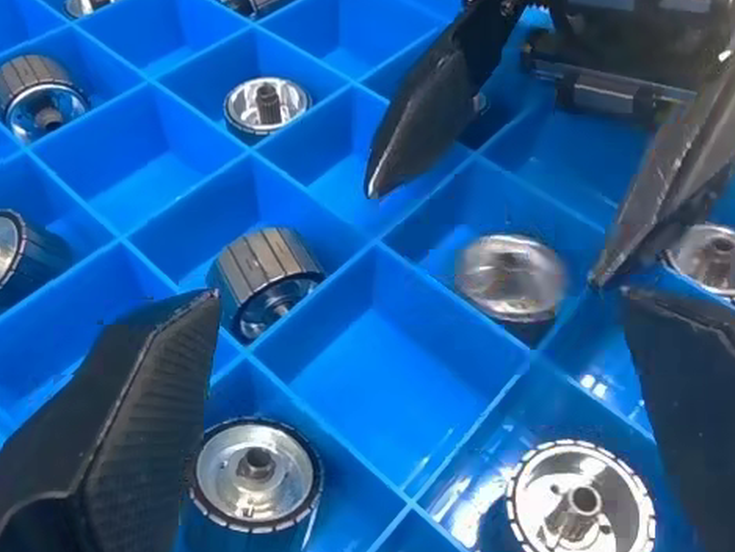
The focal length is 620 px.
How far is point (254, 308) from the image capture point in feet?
0.581

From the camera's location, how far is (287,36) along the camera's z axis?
0.262 metres

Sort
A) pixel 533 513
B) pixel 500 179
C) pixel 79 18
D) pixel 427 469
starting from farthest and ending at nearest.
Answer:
pixel 79 18 > pixel 500 179 > pixel 427 469 > pixel 533 513

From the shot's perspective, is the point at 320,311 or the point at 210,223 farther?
the point at 210,223

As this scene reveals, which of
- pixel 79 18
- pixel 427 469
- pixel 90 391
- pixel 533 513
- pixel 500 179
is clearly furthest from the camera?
pixel 79 18

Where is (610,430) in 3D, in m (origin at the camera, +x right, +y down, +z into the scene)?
(0.061, 0.039, 0.158)

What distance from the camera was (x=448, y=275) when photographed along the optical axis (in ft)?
0.713

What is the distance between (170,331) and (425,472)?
0.381 ft

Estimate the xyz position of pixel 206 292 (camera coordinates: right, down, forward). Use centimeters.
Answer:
(-2.6, 0.3, 9.8)

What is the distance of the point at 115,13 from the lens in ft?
0.831

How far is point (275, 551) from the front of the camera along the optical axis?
148 mm

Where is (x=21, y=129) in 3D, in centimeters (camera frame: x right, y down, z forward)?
(-13.1, -5.6, 22.6)

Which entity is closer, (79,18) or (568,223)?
(568,223)

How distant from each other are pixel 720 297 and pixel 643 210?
0.059m

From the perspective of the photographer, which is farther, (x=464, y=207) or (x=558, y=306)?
(x=464, y=207)

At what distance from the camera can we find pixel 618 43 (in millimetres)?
173

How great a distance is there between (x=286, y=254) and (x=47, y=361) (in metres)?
0.080

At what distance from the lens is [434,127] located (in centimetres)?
18.8

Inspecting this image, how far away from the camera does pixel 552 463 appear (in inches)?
6.20

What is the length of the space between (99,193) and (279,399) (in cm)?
12.5

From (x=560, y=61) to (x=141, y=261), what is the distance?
5.38 inches

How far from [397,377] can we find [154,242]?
0.087 meters

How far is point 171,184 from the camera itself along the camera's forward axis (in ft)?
0.776
